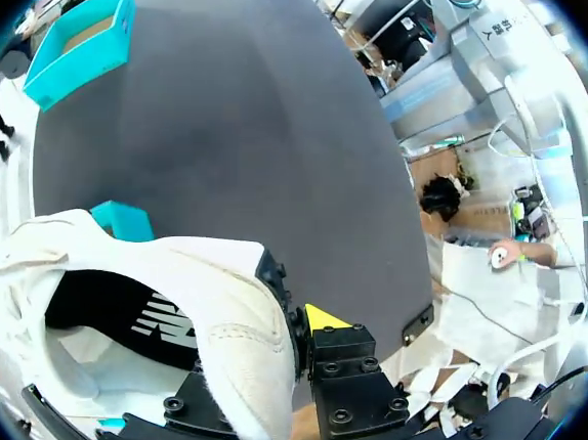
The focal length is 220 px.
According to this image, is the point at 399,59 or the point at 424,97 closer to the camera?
the point at 424,97

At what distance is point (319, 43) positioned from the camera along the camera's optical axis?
1.587ft

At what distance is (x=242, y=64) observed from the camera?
40.7cm

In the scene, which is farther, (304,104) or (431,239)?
(431,239)

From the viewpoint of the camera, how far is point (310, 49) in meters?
0.472

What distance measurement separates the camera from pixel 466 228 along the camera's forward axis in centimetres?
161.2

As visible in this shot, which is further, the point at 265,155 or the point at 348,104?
the point at 348,104

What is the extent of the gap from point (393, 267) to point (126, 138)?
0.694 m

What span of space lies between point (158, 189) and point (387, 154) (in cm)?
55.0

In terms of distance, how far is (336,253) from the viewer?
45.8cm

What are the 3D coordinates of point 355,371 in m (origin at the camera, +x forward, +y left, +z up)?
(0.063, -0.023, -0.056)

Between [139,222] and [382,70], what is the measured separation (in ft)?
7.283

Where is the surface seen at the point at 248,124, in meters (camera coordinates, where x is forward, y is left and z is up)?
(0.407, 0.092, 0.197)

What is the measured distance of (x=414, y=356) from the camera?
3.262 ft

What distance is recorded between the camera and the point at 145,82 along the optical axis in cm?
33.0

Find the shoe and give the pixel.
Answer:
(198, 280)

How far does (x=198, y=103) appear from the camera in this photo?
373 millimetres

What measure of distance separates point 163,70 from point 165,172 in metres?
0.267
